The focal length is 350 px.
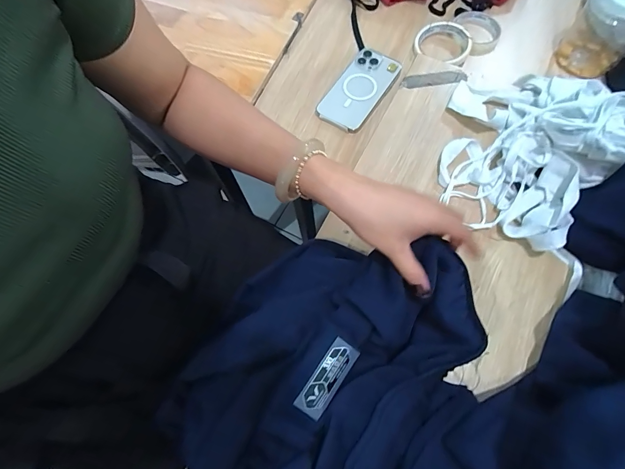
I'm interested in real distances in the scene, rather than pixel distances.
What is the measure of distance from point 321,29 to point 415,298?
529mm

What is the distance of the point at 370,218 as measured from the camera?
30.0cm

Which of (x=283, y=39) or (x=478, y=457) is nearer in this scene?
(x=478, y=457)

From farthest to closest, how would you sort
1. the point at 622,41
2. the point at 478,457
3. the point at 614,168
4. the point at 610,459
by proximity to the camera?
1. the point at 622,41
2. the point at 614,168
3. the point at 478,457
4. the point at 610,459

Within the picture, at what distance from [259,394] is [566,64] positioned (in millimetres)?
693

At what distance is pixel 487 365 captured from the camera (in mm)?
367

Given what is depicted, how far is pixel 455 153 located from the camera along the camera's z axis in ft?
1.471

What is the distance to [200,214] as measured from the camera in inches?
17.79

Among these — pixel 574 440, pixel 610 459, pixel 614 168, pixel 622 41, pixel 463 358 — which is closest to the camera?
pixel 610 459

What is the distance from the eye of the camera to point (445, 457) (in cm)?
28.8

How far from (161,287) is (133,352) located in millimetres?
61

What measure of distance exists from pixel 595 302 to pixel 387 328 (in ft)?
0.706

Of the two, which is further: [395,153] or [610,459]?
[395,153]

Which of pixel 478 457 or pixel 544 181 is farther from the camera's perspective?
pixel 544 181

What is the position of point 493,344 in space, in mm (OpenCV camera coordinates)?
(196, 119, 371)

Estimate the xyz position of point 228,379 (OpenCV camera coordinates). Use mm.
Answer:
(-78, 134, 338)

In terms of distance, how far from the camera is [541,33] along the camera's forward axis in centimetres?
57.4

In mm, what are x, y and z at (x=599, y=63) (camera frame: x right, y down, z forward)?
(492, -294, 547)

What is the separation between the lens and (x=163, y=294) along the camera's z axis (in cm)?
35.5

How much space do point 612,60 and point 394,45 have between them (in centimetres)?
37.1

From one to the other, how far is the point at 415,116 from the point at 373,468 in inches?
16.72

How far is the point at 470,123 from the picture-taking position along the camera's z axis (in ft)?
1.539

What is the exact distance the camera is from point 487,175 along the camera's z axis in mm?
431
